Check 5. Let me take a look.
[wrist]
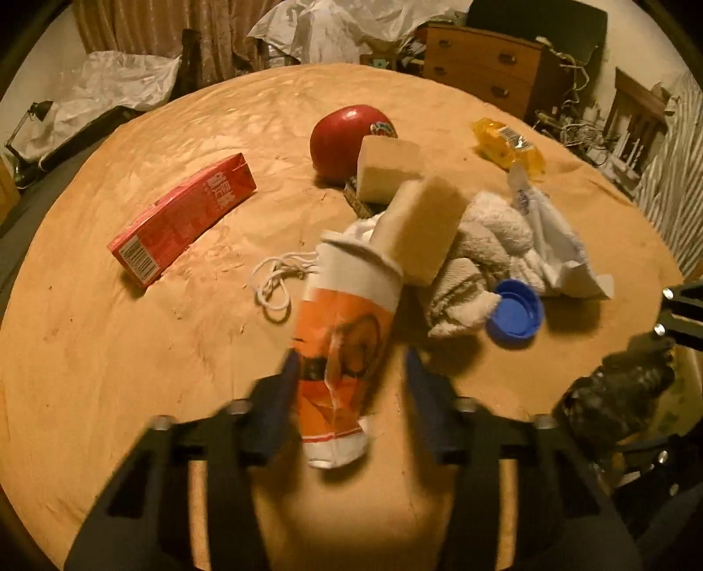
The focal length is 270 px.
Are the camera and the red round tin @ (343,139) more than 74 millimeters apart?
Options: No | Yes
Yes
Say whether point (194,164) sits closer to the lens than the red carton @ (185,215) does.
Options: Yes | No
No
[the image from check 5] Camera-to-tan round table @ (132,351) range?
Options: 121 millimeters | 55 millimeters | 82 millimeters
121 millimeters
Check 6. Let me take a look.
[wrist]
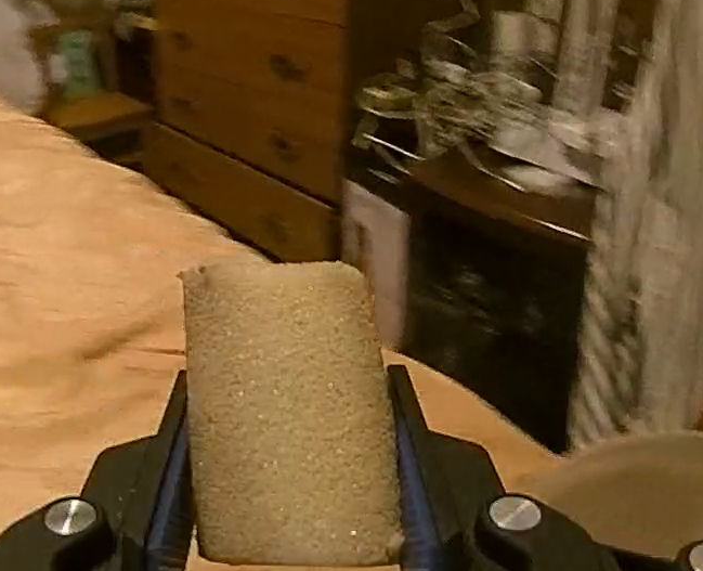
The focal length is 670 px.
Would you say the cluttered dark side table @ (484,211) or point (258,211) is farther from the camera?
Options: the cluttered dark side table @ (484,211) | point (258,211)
point (258,211)
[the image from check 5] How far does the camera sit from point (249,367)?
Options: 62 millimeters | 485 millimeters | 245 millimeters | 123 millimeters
123 millimeters
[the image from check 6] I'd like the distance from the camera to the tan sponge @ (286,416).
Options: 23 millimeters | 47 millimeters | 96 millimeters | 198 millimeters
96 millimeters
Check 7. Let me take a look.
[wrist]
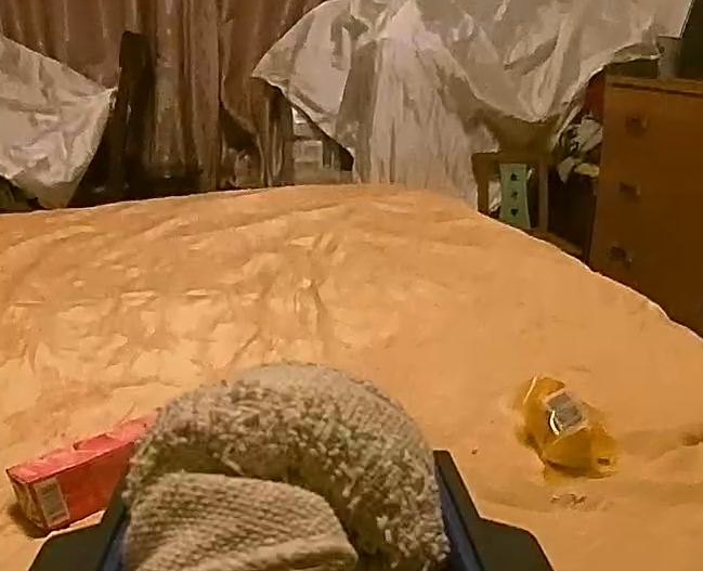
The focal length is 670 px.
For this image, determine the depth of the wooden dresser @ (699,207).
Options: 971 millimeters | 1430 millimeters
1430 millimeters
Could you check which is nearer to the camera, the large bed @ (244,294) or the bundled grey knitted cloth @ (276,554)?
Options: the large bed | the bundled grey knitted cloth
the bundled grey knitted cloth
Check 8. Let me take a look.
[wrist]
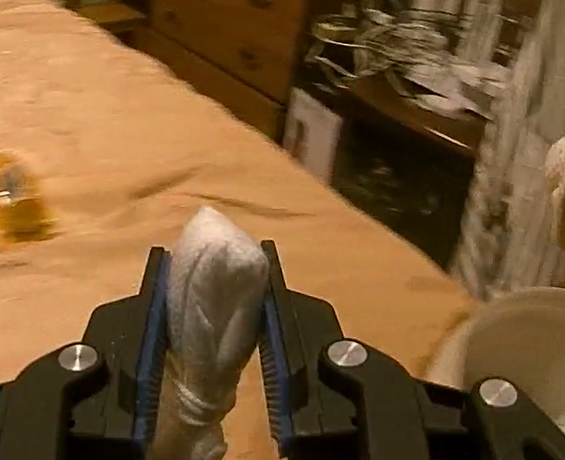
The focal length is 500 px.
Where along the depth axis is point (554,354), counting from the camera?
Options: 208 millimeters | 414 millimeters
414 millimeters
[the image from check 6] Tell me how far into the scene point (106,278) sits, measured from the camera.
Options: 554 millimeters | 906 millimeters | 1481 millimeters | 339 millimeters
554 millimeters
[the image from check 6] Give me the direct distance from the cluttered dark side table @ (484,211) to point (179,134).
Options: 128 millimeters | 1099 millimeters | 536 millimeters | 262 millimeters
1099 millimeters
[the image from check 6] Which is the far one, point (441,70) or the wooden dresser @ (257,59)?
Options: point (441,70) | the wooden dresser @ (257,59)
the wooden dresser @ (257,59)
